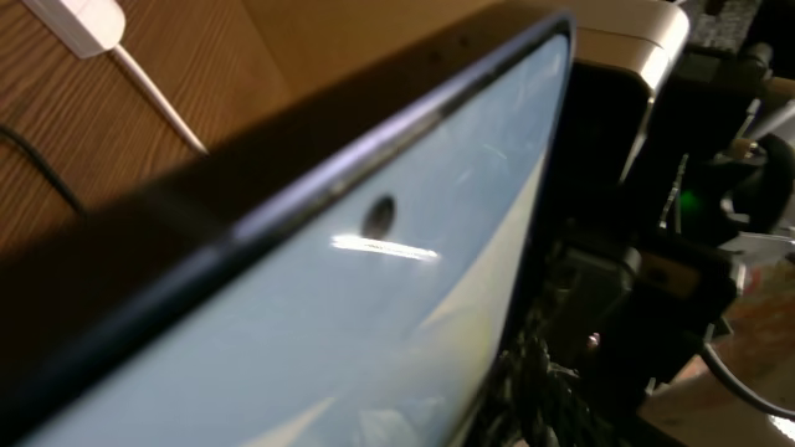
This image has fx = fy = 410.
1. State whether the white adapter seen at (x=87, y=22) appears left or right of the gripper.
left
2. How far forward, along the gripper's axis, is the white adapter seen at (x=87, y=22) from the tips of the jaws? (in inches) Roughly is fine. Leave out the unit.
10
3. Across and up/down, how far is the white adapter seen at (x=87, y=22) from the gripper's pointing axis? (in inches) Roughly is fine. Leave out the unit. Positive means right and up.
-9, 3
